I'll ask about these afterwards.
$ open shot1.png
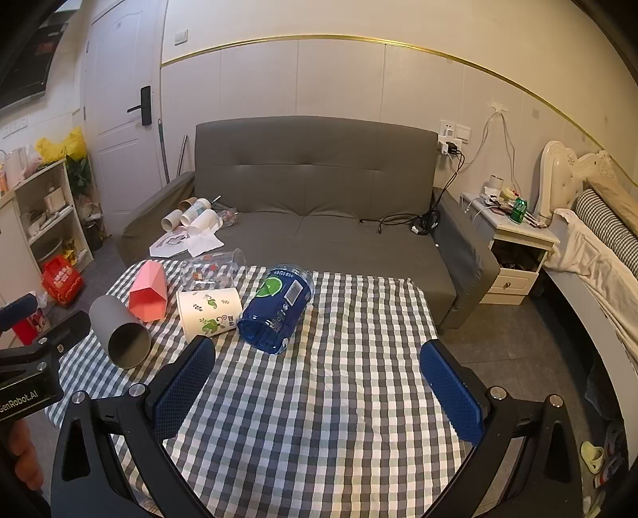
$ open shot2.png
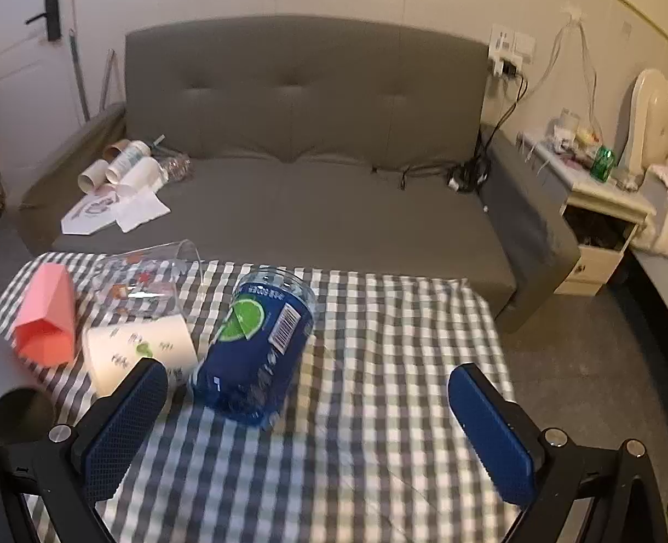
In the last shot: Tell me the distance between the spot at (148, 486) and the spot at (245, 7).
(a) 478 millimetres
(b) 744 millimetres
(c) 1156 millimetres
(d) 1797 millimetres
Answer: (c) 1156 millimetres
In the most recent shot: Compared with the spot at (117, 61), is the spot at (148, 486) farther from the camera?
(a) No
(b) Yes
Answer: (a) No
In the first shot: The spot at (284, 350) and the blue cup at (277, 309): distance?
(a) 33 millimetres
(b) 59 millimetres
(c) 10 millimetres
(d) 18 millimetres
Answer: (b) 59 millimetres
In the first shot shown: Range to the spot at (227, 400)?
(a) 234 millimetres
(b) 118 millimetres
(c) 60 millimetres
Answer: (a) 234 millimetres
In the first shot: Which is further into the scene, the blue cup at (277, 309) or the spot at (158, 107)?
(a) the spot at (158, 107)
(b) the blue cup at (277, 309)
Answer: (a) the spot at (158, 107)
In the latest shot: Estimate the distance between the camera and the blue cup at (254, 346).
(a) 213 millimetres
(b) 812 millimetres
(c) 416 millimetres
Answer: (a) 213 millimetres
